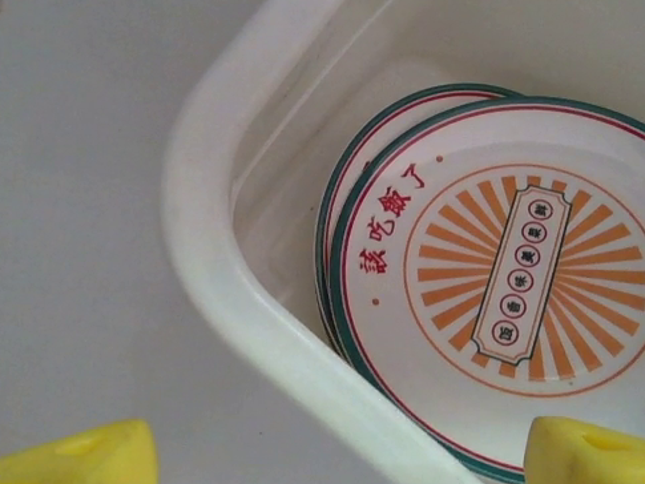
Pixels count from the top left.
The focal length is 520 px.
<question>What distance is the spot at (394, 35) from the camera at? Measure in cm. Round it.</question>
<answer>30</answer>
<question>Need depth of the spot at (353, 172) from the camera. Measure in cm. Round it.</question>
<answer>25</answer>
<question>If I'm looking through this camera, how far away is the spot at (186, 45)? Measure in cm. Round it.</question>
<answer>29</answer>
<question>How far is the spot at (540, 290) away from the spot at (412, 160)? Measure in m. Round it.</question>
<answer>0.09</answer>
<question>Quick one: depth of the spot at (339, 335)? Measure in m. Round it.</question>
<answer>0.23</answer>
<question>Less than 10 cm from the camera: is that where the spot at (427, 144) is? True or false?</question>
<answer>false</answer>
